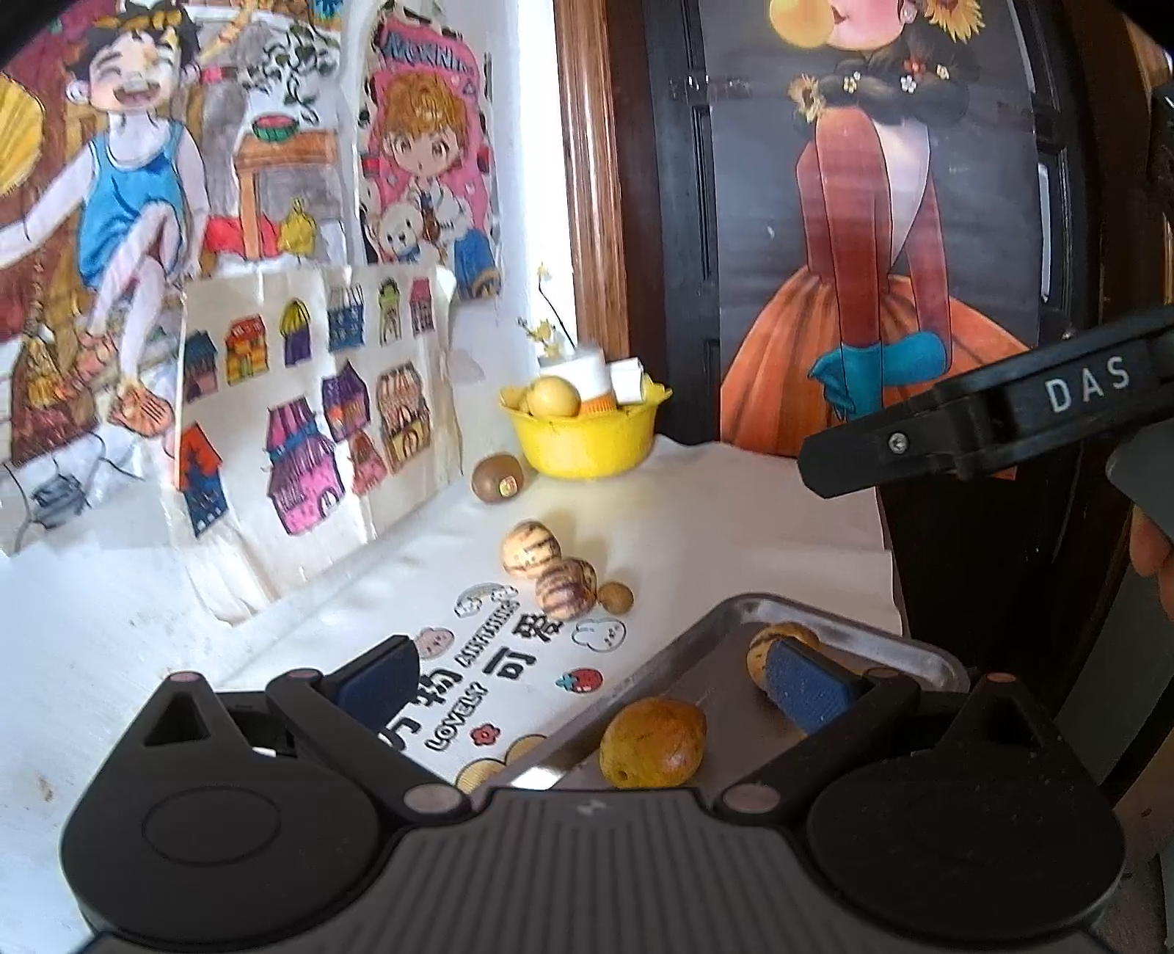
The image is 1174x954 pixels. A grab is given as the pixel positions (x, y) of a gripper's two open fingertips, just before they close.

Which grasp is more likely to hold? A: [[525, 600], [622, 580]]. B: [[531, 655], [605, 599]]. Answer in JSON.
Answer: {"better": "A", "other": "slips"}

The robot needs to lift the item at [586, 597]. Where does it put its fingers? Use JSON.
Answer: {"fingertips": [[542, 625], [618, 578]]}

